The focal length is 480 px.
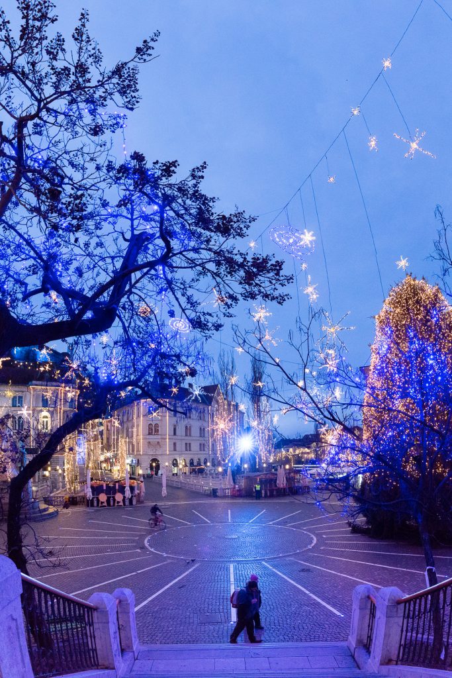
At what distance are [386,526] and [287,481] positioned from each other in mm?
18277

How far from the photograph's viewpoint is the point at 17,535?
733cm

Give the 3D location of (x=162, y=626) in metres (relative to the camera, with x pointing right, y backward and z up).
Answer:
(-1.40, -10.62, -6.34)

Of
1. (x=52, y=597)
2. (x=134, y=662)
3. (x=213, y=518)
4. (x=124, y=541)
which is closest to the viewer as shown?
(x=52, y=597)

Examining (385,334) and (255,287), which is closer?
(255,287)

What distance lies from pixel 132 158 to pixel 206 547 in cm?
1677

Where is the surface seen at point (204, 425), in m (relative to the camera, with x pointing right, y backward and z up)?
(-3.42, -77.81, -13.94)

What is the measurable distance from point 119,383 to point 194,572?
34.0 ft

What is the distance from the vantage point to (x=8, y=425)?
34.2ft

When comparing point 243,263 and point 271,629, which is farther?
point 271,629

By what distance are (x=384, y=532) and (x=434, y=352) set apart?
48.5 feet

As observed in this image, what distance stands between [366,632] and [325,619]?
3.52 metres

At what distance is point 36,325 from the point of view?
6.14m

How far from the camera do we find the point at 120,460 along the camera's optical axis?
197 feet

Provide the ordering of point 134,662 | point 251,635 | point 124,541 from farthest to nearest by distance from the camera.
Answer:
point 124,541
point 251,635
point 134,662

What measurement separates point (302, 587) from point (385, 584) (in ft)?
7.41

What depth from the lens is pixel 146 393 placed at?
290 inches

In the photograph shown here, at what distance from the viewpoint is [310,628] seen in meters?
10.3

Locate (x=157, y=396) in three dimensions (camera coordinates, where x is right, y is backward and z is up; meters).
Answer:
(-1.33, -9.30, -1.12)

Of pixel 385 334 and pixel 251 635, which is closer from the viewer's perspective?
pixel 251 635

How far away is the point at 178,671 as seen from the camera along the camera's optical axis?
6926mm

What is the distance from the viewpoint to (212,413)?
7631cm

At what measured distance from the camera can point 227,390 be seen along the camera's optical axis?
2270 inches
